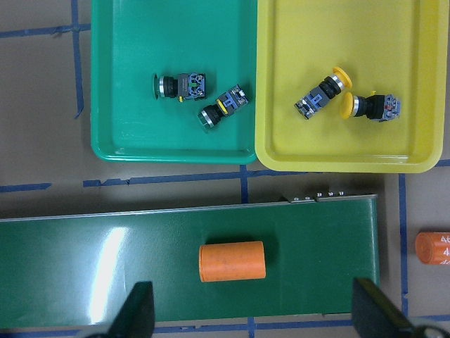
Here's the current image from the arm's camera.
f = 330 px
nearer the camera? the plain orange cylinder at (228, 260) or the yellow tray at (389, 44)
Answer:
plain orange cylinder
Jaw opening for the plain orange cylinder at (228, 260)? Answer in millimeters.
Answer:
46
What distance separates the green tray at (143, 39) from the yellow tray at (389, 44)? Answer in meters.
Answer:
0.366
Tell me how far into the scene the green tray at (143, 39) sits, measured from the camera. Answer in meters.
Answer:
0.492
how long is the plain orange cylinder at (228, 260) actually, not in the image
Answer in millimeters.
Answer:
82
